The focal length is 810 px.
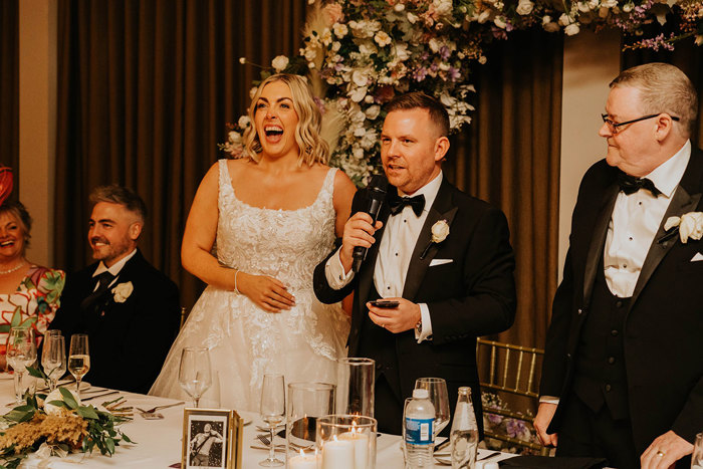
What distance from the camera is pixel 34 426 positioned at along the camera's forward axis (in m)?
2.07

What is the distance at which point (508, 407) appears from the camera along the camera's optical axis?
3775mm

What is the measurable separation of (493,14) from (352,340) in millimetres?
1470

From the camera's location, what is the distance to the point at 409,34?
3480mm

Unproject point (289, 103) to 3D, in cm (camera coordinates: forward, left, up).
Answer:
(331, 25, 54)

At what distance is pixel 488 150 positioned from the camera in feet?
12.8

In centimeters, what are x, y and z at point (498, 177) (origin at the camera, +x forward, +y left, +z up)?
(391, -71, 28)

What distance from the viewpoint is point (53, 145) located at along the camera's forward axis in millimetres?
5688

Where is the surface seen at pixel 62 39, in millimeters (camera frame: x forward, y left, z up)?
(5566, 1988, 1342)

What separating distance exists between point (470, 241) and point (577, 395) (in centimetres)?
59

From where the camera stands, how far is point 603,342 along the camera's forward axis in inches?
93.4

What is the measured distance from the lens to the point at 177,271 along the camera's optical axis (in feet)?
16.8

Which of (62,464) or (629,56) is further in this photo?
(629,56)

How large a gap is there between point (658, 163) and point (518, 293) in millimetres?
1513

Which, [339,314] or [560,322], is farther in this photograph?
[339,314]

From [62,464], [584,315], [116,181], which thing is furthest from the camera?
[116,181]

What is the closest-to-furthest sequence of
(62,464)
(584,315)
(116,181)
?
1. (62,464)
2. (584,315)
3. (116,181)

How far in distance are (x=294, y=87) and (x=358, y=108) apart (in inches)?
16.6

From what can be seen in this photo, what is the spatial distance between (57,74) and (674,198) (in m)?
4.60

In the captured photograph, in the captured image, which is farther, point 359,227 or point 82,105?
point 82,105

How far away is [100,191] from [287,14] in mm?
1536

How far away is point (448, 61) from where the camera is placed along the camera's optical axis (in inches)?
139

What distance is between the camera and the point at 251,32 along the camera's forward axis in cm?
477
